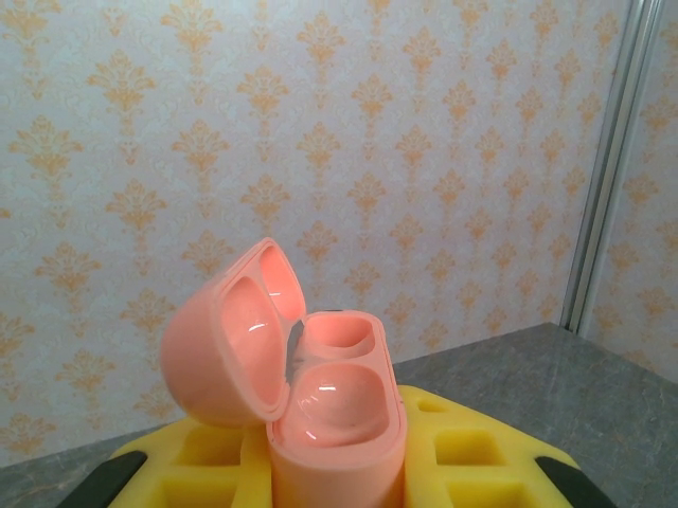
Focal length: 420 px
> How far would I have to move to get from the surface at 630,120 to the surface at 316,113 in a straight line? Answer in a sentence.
That's roughly 22.3 inches.
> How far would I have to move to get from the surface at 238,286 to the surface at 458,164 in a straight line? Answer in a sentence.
That's roughly 23.5 inches.
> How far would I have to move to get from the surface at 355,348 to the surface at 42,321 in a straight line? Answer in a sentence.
That's roughly 18.4 inches.
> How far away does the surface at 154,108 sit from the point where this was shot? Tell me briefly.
About 16.8 inches.
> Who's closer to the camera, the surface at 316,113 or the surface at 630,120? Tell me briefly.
Should be the surface at 316,113.
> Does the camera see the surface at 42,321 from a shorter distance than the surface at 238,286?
no
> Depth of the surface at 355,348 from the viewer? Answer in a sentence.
It's 3.7 inches away.
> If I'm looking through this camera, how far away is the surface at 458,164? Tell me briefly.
Close to 24.4 inches.
